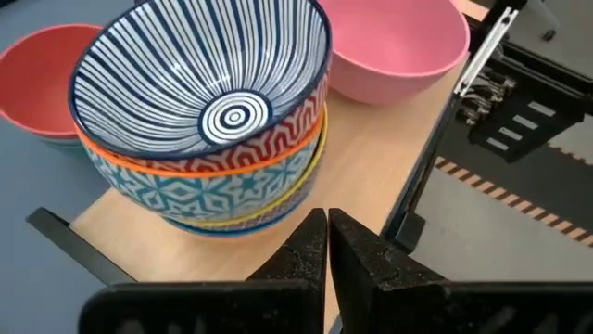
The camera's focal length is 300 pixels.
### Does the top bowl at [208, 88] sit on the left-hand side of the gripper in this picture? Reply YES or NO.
YES

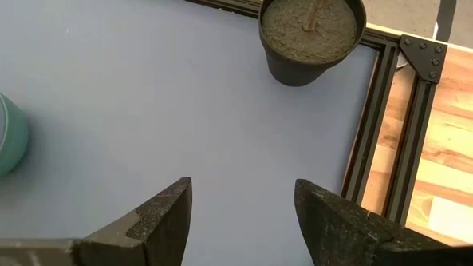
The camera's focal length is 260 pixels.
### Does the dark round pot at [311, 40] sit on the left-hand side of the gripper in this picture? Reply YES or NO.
NO

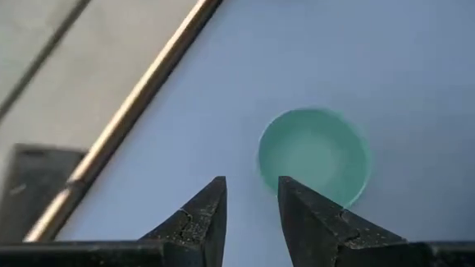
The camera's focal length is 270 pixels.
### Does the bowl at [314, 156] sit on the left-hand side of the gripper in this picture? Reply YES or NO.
NO

